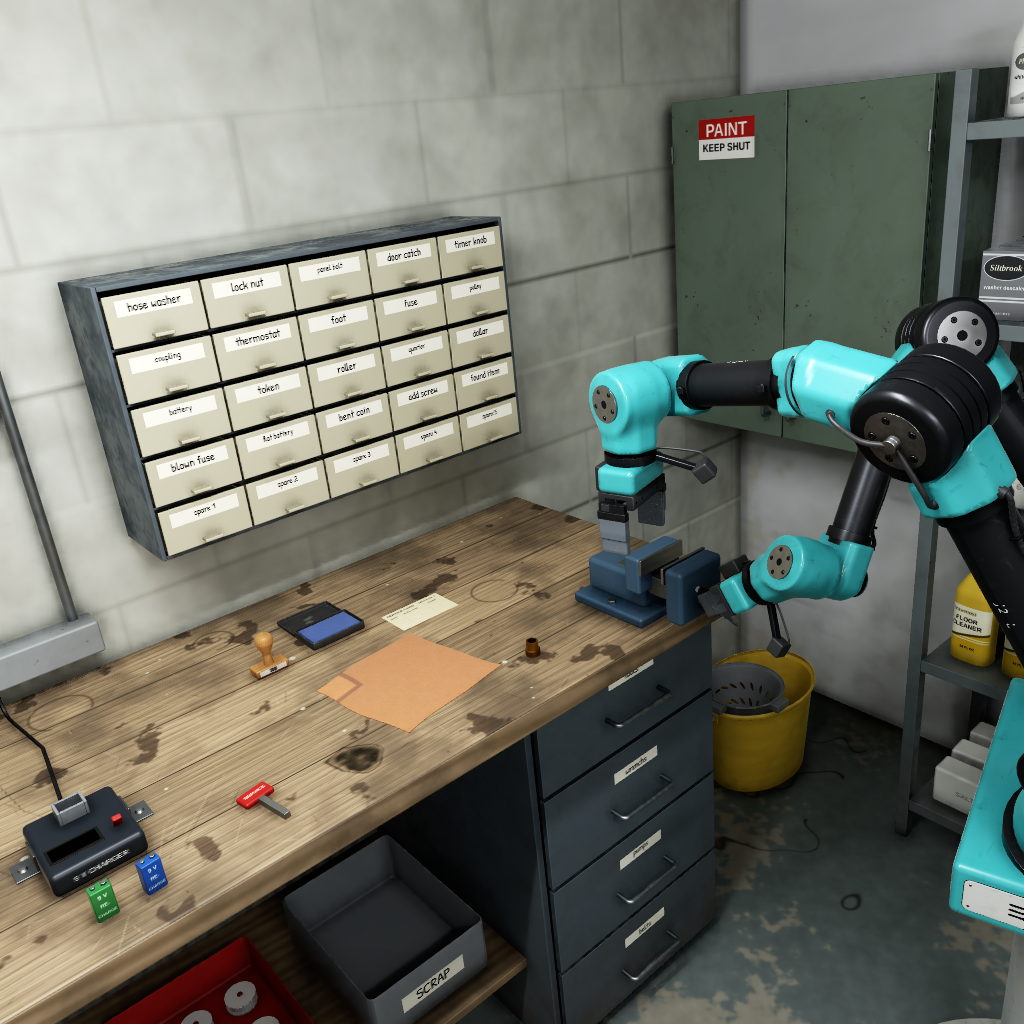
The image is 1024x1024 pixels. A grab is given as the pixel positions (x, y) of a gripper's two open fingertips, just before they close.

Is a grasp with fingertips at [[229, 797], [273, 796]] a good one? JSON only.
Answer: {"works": false, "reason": "slips"}

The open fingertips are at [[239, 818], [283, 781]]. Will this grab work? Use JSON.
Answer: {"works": true}

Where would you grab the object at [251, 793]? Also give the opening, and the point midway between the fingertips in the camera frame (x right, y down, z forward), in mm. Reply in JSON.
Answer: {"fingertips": [[239, 815], [279, 799]], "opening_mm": 57, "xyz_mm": [-348, 408, 1271]}

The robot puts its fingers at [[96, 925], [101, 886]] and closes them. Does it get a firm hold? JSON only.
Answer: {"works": true}

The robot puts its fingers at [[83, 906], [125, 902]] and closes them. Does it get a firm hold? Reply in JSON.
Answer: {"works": true}

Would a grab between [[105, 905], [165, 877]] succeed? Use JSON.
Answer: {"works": false, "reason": "blocked"}

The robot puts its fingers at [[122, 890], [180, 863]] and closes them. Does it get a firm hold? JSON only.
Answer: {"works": true}

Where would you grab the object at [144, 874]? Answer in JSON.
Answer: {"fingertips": [[132, 887], [170, 866]]}

